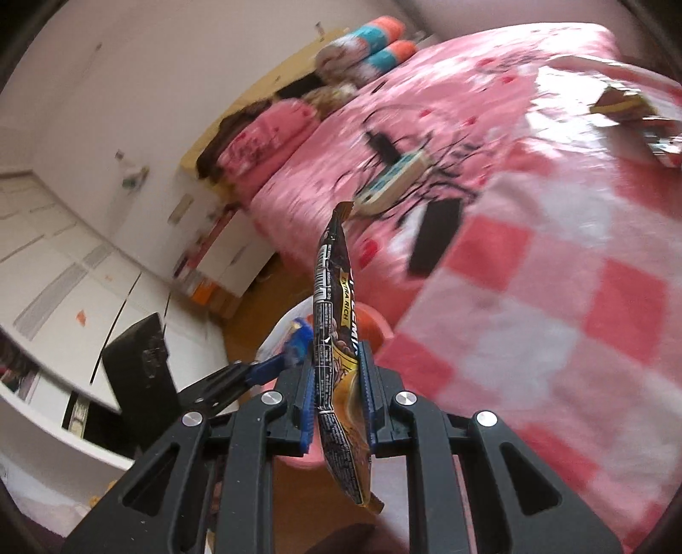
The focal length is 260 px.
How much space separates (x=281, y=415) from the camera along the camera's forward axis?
76 mm

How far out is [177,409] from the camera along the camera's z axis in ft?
0.48

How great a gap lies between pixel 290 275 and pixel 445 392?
1493 mm

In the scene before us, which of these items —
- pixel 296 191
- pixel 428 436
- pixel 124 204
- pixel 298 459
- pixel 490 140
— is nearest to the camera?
pixel 428 436

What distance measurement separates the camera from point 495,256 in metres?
0.16

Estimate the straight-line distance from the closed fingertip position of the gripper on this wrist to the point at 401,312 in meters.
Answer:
0.20

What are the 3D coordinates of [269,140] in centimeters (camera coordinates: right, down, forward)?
(-41.5, -79.7, 128.7)

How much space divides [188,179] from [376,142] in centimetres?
177.5

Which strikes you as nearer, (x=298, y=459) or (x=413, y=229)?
(x=298, y=459)

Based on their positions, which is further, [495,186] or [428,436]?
[495,186]

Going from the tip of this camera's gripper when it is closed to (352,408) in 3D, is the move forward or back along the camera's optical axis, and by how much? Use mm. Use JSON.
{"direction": "back", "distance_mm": 32}

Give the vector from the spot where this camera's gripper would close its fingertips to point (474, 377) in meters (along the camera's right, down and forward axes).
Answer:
(0.076, 0.020, 0.005)

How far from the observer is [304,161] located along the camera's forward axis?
1.11 metres

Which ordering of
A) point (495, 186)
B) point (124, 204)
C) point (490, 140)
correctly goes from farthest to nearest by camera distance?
point (124, 204) > point (490, 140) > point (495, 186)

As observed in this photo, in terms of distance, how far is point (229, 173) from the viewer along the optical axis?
1.30m

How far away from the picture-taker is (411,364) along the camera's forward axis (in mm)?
166

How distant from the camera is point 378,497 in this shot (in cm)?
12.4

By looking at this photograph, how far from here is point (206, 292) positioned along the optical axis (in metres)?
1.70

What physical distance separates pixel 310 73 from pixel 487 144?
6.415 feet

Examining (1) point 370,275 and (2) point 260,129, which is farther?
(2) point 260,129

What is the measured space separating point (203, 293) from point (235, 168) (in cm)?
92.7

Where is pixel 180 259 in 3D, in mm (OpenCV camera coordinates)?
(-1298, -180, 1798)

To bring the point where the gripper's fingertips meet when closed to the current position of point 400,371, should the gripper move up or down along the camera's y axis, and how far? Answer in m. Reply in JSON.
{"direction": "down", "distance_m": 0.025}

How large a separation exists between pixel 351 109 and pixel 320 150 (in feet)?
1.17

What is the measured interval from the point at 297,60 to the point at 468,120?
1.96 meters

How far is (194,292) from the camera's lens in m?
1.67

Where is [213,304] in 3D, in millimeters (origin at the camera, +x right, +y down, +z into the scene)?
(-952, 163, 1764)
